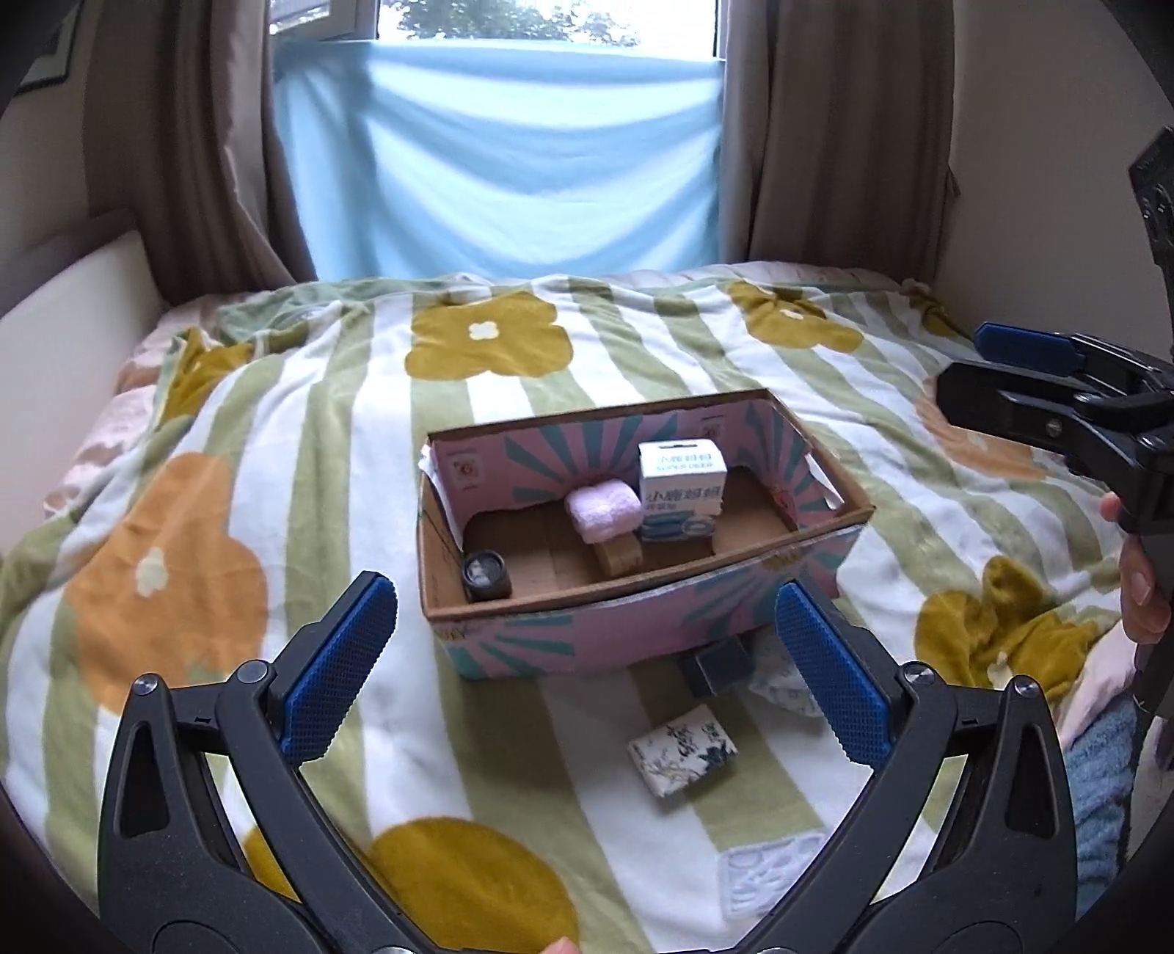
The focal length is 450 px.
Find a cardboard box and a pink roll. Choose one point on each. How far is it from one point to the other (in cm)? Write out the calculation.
Cardboard box: at (495, 485), depth ≈ 39.2 cm
Pink roll: at (605, 511), depth ≈ 34.9 cm
Difference across the image ≈ 9.6 cm
Depth difference = 39.2 − 34.9 = 4.3 cm
Total distance = √(difference across the image² + depth difference²) = √(9.6² + 4.3²) = 10.5 cm
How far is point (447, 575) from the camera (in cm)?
29.4
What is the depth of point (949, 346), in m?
0.745
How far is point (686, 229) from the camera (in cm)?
109.9
